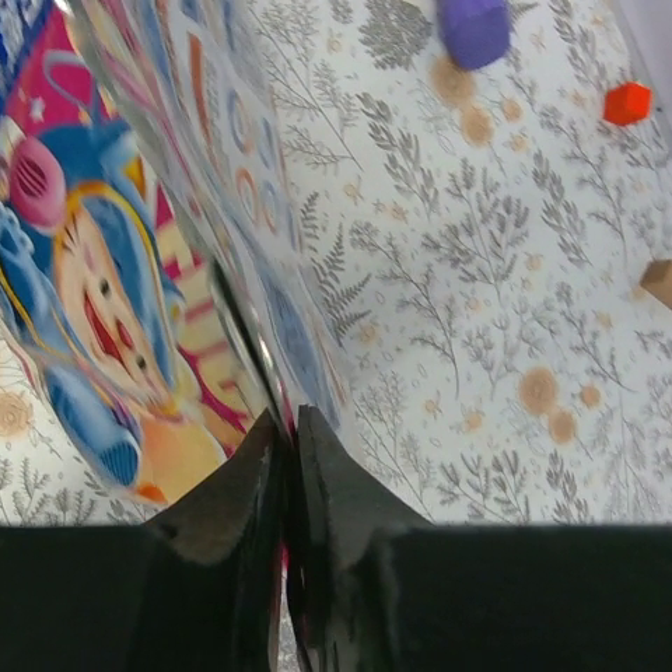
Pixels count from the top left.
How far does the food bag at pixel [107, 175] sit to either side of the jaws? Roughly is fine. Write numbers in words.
Left by fifty-four millimetres
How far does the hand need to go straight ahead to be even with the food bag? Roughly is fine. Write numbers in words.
Sixty-seven millimetres
